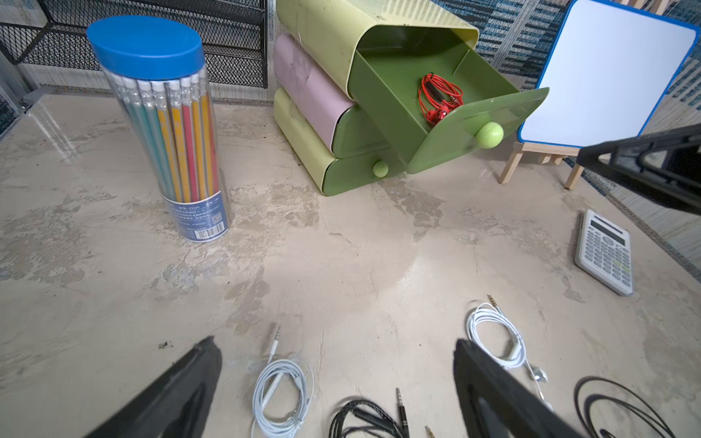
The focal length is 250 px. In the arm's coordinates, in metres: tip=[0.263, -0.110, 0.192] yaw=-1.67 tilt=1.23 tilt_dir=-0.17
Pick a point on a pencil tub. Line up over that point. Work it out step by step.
Pencil tub: at (149, 53)
Going straight down, the gripper lands at: (301, 411)
Gap right in the image ≈ -0.130 m
Gap up in the image ≈ 0.151 m
Image right, in the arm's axes = (cos(yaw), sin(yaw)) = (cos(-1.67), sin(-1.67)) = (-0.099, -0.995)
Image up, in the arm's axes = (-sin(yaw), cos(yaw)) = (0.995, -0.099)
Move = gap right × image right + gap up × image up = -0.130 × (-0.099, -0.995) + 0.151 × (0.995, -0.099) = (0.163, 0.114) m
New position = tip + move = (0.263, -0.110) + (0.163, 0.114) = (0.426, 0.004) m
Length of the move = √(0.163² + 0.114²) = 0.199 m
Lined up before moving (within 0.02 m)? 0.199 ≥ 0.02, so no
